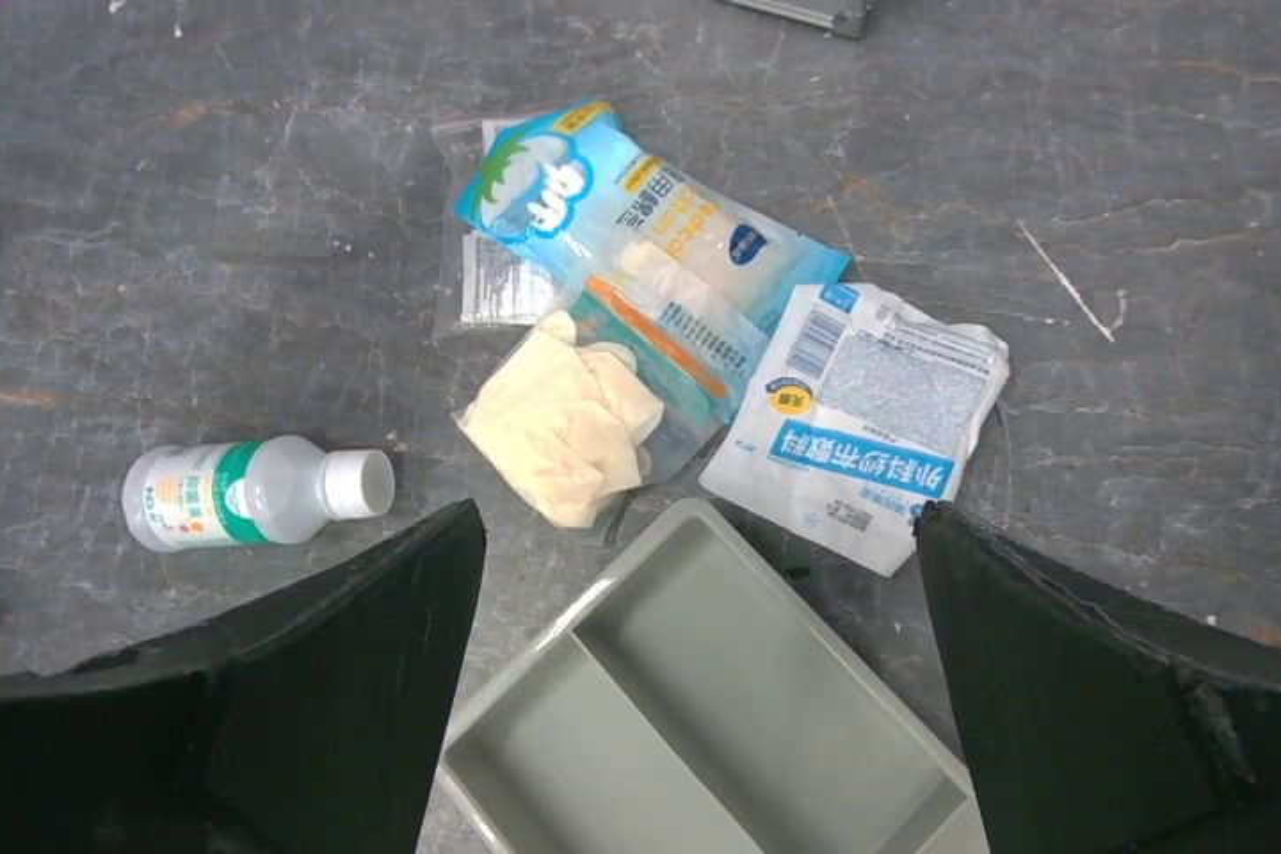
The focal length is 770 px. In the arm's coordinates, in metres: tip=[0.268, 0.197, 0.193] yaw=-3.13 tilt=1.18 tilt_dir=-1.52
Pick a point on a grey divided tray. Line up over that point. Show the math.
Grey divided tray: pixel (685, 728)
Where the gripper would land: (744, 592)
Offset right in the image: about -0.026 m
Offset up in the image: about -0.054 m
Image right, in the arm's axes = (cos(yaw), sin(yaw)) = (cos(-3.13), sin(-3.13)) = (-1.000, -0.012)
Image up, in the arm's axes = (-sin(yaw), cos(yaw)) = (0.012, -1.000)
Move = offset right * image right + offset up * image up = -0.026 * (-1.000, -0.012) + (-0.054) * (0.012, -1.000) = (0.025, 0.054) m
Goal = tip + move = (0.268, 0.197) + (0.025, 0.054) = (0.293, 0.251) m
Distance to move = sqrt(0.025^2 + 0.054^2) = 0.060 m
Lined up before moving (within 0.02 m)? 0.060 >= 0.02, so no
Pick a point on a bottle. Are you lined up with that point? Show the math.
Bottle: pixel (246, 493)
Where the gripper would land: (744, 592)
Offset right in the image: about -0.199 m
Offset up in the image: about 0.037 m
Image right, in the arm's axes = (cos(yaw), sin(yaw)) = (cos(-3.13), sin(-3.13)) = (-1.000, -0.012)
Image up, in the arm's axes = (-sin(yaw), cos(yaw)) = (0.012, -1.000)
Move = offset right * image right + offset up * image up = -0.199 * (-1.000, -0.012) + 0.037 * (0.012, -1.000) = (0.199, -0.035) m
Goal = tip + move = (0.268, 0.197) + (0.199, -0.035) = (0.467, 0.162) m
Distance to move = sqrt(0.199^2 + (-0.035)^2) = 0.202 m
Lined up (within 0.02 m)? 0.202 >= 0.02, so no
